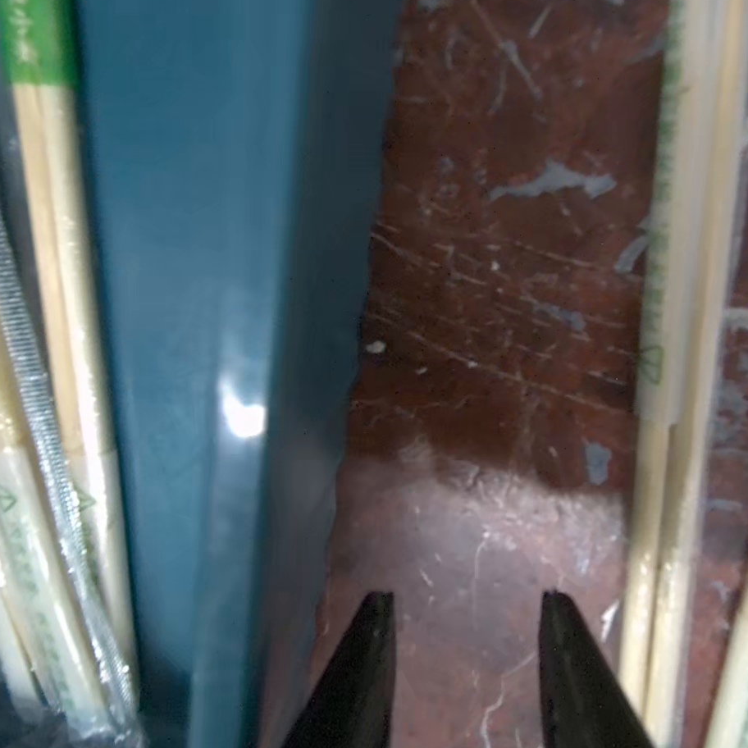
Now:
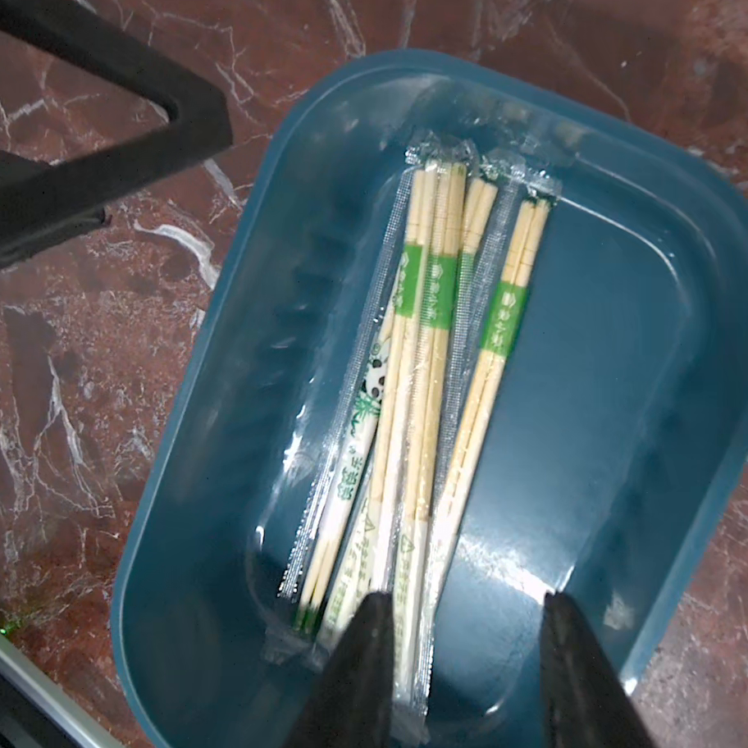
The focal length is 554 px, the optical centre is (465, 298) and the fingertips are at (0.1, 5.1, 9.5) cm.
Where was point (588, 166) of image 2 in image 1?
out of view
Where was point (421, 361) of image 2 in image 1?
out of view
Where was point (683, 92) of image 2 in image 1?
out of view
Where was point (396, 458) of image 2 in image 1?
out of view
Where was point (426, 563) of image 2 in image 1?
[54, 517]
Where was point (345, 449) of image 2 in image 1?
out of view
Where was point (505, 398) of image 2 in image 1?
[108, 177]
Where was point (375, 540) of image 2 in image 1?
out of view
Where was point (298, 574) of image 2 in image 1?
out of view
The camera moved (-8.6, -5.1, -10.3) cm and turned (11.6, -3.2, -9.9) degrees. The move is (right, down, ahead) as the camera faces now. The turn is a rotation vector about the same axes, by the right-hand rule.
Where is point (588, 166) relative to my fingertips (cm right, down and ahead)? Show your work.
In image 1: out of view, so can't triangulate
Depth by eye ≈ 19.5 cm
Right of the camera ≈ 4.3 cm
Down from the camera ≈ -4.3 cm
Offset = (right, down, depth) - fingertips = (4.3, -4.3, 19.5) - (0.1, 5.1, 9.5) = (4.2, -9.4, 10.0) cm
Between the fingers? no
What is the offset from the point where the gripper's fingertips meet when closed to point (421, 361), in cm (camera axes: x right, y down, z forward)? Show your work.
In image 1: out of view, so can't triangulate
Depth by eye ≈ 22.5 cm
Right of the camera ≈ -1.8 cm
Down from the camera ≈ 2.4 cm
Offset = (right, down, depth) - fingertips = (-1.8, 2.4, 22.5) - (0.1, 5.1, 9.5) = (-1.9, -2.7, 13.0) cm
Between the fingers? no
